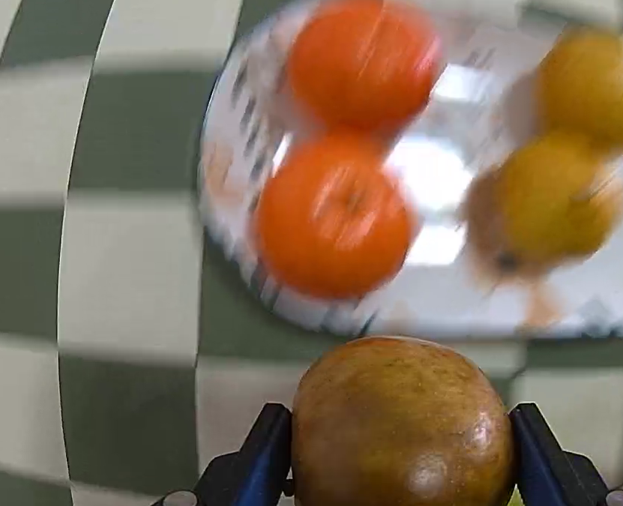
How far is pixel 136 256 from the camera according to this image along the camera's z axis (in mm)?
213

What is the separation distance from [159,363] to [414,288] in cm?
12.5

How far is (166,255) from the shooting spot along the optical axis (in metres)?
0.21

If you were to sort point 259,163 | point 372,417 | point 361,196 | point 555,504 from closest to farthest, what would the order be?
point 555,504
point 372,417
point 361,196
point 259,163

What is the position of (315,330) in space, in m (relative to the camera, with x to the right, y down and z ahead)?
(0.001, 0.035, 0.209)

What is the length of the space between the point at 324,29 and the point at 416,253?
104 mm

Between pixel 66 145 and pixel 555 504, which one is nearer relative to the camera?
pixel 555 504

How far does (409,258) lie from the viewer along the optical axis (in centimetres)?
20.1

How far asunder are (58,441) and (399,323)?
191mm

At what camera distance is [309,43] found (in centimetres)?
16.6

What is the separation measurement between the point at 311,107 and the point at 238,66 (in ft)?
0.15

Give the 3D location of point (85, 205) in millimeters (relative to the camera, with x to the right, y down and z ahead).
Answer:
(-117, -25, 215)

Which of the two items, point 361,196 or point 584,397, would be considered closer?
point 361,196

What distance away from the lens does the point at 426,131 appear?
0.21 meters

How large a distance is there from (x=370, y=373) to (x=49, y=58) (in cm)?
25.4

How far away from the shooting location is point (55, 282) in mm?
212

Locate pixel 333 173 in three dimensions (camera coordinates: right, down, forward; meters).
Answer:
(0.007, -0.028, 0.158)

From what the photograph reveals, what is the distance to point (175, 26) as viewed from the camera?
8.75 inches

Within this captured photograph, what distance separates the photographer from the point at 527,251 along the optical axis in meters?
0.18

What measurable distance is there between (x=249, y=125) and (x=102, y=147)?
8.2 cm

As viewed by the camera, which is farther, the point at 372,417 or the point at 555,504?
the point at 372,417

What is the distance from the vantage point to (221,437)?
0.21 meters

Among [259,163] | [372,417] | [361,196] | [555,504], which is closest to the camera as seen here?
[555,504]
